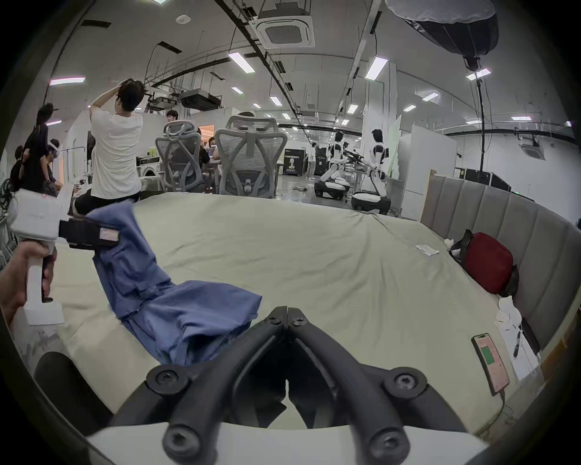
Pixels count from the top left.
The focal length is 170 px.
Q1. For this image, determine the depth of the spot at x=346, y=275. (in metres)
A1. 0.41 metres

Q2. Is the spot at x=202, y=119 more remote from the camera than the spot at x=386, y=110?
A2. yep

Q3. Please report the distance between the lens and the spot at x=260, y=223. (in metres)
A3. 0.68 metres

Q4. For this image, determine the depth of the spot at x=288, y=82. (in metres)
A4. 5.40 metres

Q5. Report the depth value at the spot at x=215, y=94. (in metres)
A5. 5.35 metres

